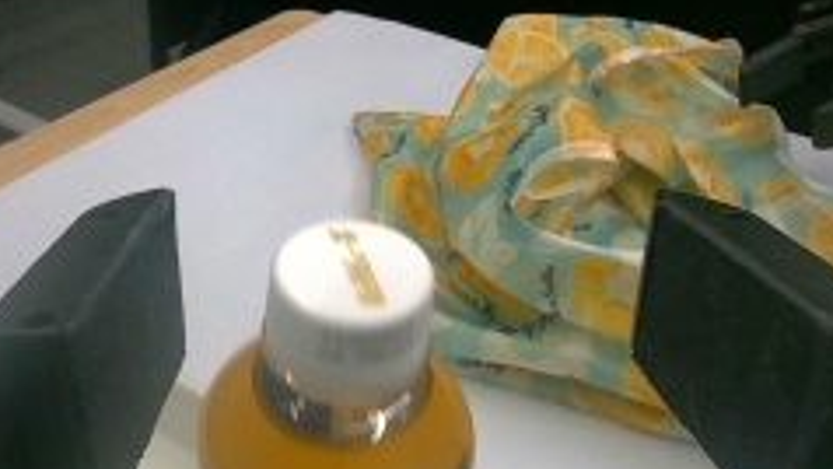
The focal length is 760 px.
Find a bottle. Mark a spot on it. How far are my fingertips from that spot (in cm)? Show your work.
Where the fingertips would meet: at (397, 233), depth ≈ 10.8 cm
Bottle: at (337, 460), depth ≈ 14.3 cm
Ahead = object depth − fingertip depth = 14.3 − 10.8 = 3.5 cm
Right of the fingertips ≈ -1.0 cm
Down from the fingertips ≈ 4.1 cm
Distance = √(ahead² + right² + down²) = √(3.5² + (-1.0)² + 4.1²) = 5.5 cm
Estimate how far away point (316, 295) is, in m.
0.138
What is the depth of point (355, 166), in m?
0.486
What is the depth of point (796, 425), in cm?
7.9
